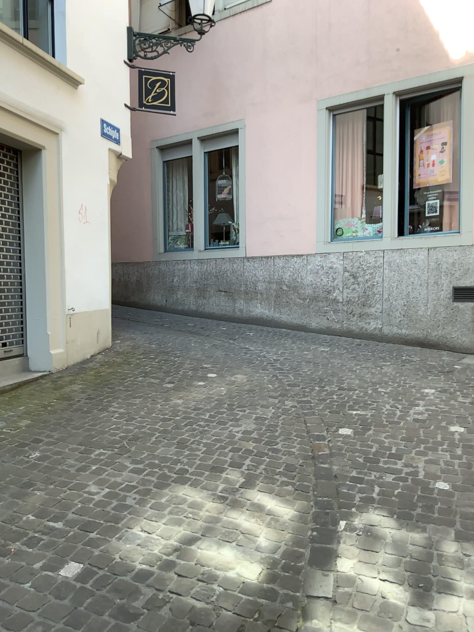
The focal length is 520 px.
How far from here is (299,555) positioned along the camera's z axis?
7.54 feet

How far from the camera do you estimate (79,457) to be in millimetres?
3295

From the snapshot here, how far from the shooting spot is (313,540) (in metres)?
2.41

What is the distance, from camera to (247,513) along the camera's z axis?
2641 mm

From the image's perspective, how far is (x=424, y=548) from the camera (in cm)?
233

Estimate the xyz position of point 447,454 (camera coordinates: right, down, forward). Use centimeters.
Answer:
(131, 88, 328)

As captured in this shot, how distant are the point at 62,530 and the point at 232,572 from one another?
33.8 inches

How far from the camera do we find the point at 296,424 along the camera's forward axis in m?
3.88

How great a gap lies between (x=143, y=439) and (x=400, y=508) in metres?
1.75

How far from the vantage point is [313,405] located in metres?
4.30

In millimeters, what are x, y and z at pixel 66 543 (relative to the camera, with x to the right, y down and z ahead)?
(-776, 1037, 2369)

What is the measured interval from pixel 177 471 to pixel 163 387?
5.55ft

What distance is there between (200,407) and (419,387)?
1.97 metres

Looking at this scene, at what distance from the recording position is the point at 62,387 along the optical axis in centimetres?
475

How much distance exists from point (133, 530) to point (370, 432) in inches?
74.7

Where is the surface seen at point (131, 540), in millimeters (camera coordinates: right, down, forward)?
(-491, 1037, 2395)

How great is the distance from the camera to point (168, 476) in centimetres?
304
